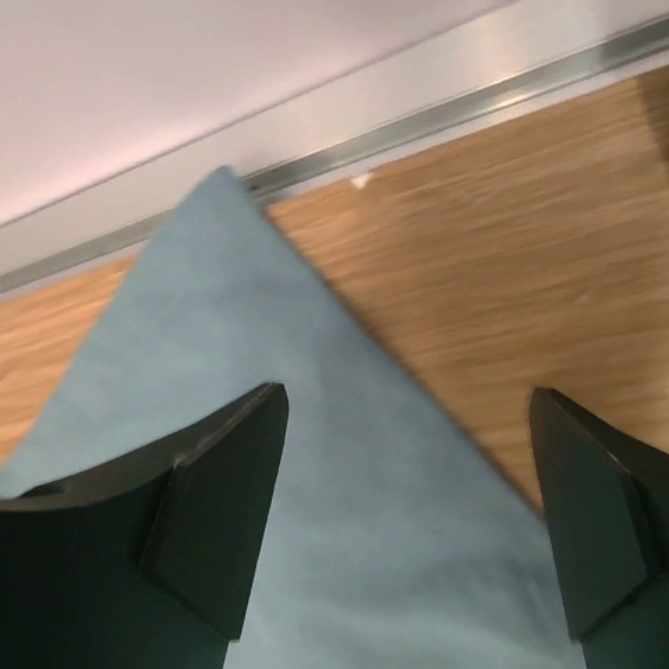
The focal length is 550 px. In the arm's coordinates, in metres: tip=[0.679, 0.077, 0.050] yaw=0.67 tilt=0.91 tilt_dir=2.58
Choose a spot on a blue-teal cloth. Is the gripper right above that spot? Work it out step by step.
Blue-teal cloth: at (404, 558)
Spot straight below the gripper: (426, 392)
Gap right in the picture ≈ -0.008 m
Gap up in the picture ≈ -0.054 m
Picture right, in the arm's axes = (cos(yaw), sin(yaw)) = (cos(0.67), sin(0.67)) = (0.784, 0.621)
Picture up, in the arm's axes = (-sin(yaw), cos(yaw)) = (-0.621, 0.784)
Move = gap right × picture right + gap up × picture up = -0.008 × (0.784, 0.621) + (-0.054) × (-0.621, 0.784) = (0.027, -0.047) m
Goal = tip + move = (0.679, 0.077) + (0.027, -0.047) = (0.706, 0.030) m
Length of the move = √(0.027² + (-0.047)²) = 0.054 m
Lined up (within 0.02 m)? 0.054 ≥ 0.02, so no
